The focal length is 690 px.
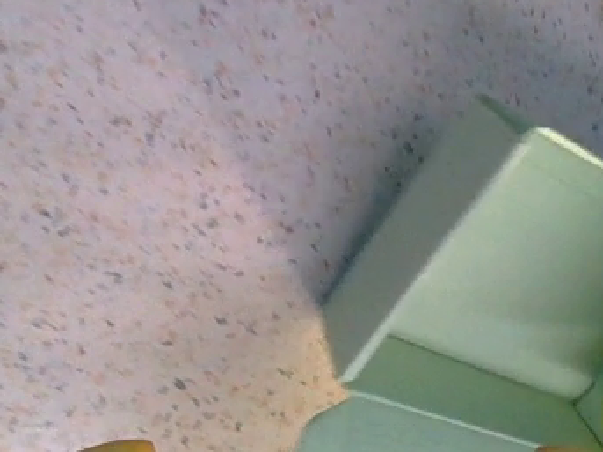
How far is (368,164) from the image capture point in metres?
0.262

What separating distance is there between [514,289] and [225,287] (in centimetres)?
11.8

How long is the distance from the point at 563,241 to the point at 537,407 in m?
0.075

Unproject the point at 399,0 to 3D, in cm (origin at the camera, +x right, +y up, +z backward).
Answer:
(3.7, 8.5, -25.8)

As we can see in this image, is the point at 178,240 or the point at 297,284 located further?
the point at 297,284

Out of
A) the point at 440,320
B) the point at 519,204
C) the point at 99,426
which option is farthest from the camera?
the point at 440,320

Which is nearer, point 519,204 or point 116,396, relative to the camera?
point 116,396

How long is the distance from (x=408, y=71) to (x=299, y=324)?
0.106m

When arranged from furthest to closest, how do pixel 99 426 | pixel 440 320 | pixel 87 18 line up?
pixel 440 320 > pixel 99 426 > pixel 87 18

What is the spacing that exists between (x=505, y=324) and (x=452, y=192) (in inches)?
3.69

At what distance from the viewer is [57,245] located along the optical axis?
0.722ft

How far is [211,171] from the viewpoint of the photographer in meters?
0.237

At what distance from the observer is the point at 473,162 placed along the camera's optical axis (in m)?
0.212

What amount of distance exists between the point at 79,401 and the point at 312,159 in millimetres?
116

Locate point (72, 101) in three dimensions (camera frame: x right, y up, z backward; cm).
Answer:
(-7.1, 3.9, -21.6)

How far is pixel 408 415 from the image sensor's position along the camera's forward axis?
242mm

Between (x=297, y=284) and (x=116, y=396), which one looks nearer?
(x=116, y=396)

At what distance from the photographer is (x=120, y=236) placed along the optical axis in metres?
0.228

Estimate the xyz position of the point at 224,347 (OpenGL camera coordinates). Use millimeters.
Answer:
(-28, -44, -249)

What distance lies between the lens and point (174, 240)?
9.27 inches

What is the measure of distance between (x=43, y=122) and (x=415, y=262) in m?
0.124

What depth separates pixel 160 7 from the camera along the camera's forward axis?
0.223m

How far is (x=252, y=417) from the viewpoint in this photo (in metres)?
0.257
